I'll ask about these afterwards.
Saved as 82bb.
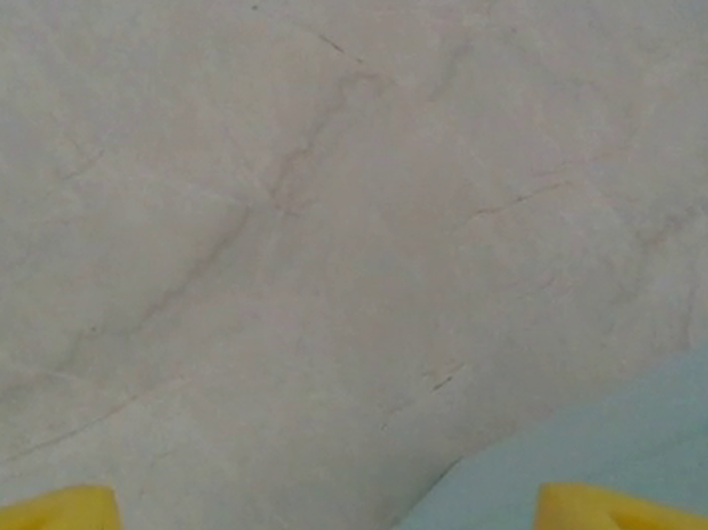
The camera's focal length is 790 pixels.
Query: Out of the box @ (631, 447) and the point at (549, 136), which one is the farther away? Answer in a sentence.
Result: The farther one is the point at (549, 136).
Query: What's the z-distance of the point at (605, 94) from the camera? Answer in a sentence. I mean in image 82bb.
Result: The depth is 34.9 cm.
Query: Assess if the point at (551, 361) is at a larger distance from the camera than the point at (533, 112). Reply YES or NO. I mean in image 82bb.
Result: NO
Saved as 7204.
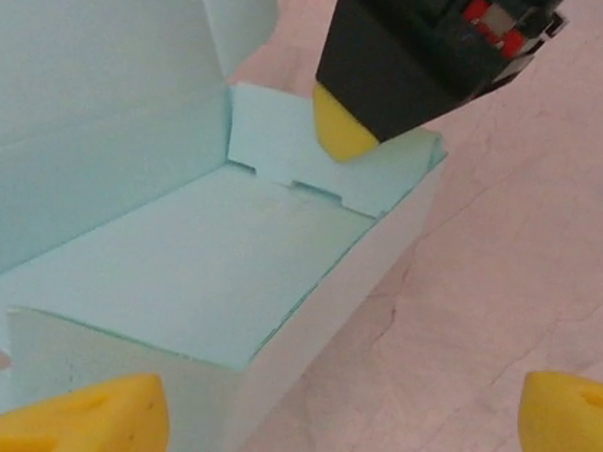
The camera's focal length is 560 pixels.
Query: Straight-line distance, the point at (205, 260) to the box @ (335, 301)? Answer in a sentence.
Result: It's about 6.5 cm.
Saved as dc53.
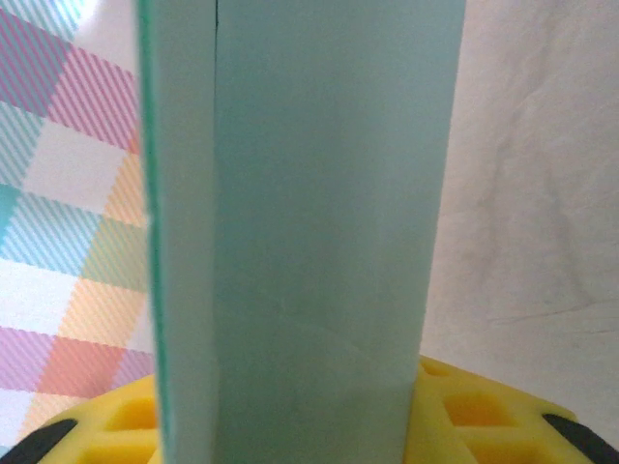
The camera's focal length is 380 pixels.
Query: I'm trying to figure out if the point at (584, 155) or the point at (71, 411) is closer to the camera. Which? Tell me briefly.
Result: The point at (71, 411).
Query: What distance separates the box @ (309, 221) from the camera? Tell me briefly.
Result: Somewhere near 5.8 cm.
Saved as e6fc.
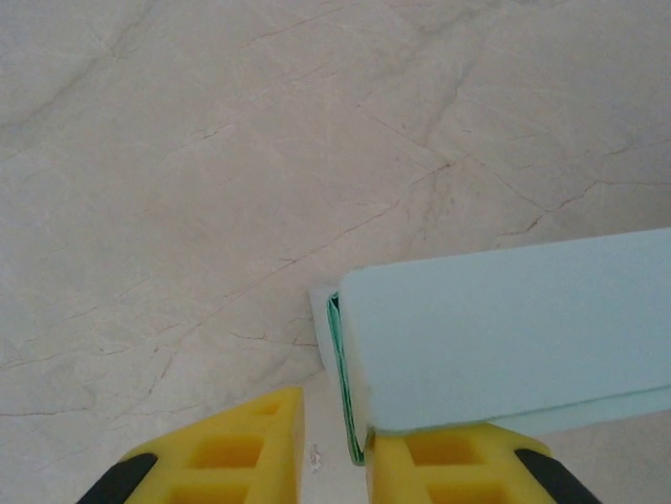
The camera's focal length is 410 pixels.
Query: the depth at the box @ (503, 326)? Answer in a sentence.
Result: That's 8.3 cm.
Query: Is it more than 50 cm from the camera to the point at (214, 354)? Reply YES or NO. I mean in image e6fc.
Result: NO
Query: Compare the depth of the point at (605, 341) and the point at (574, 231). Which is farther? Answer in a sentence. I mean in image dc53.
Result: The point at (574, 231), it's more distant.
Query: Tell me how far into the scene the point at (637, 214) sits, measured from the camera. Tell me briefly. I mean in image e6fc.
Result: 21.9 cm or so.
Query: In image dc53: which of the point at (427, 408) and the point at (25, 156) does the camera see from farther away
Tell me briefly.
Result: Probably the point at (25, 156).
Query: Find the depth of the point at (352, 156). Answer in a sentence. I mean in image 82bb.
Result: It's about 24.5 cm away.
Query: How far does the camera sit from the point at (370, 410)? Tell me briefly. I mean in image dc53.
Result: Maybe 6.8 cm.
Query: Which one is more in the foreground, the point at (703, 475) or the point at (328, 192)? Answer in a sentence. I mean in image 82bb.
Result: Pretty sure it's the point at (703, 475).
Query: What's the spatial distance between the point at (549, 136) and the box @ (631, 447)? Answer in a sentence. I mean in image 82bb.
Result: I get 18.1 cm.
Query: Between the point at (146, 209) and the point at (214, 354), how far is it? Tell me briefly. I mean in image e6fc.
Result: Around 8.0 cm, point to point.
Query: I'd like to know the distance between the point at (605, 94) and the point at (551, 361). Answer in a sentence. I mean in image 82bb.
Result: My estimate is 14.3 cm.
